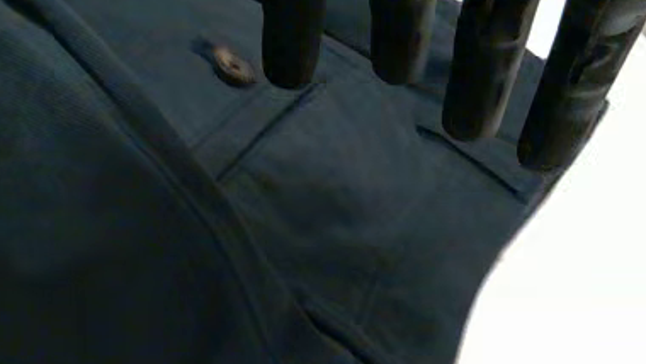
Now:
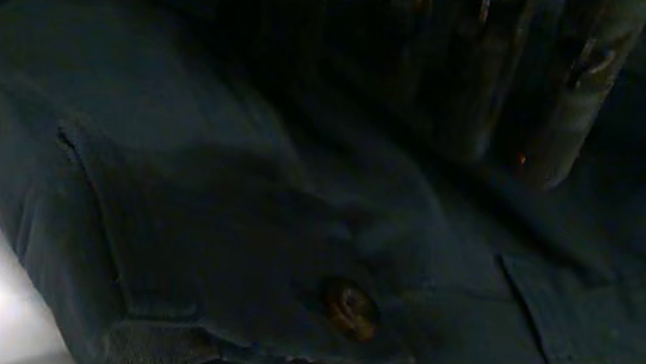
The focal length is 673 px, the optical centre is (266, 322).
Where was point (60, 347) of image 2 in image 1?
out of view
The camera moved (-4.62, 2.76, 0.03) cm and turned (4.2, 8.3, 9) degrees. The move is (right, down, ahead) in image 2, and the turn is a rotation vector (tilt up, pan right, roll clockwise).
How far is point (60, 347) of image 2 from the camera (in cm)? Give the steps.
Same point in image 1: out of view, so can't triangulate
Depth: about 15.6 cm
